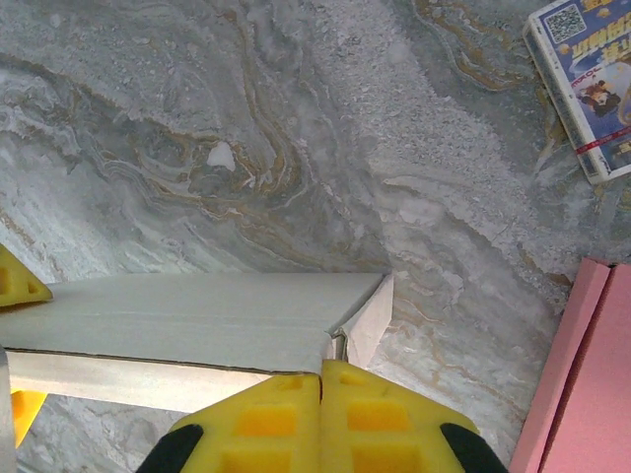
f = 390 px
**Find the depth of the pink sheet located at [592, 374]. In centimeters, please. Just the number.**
17.5

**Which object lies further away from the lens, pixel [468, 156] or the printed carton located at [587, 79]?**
pixel [468, 156]

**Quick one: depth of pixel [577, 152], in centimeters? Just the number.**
19.3

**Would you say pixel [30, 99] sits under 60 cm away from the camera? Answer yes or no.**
yes

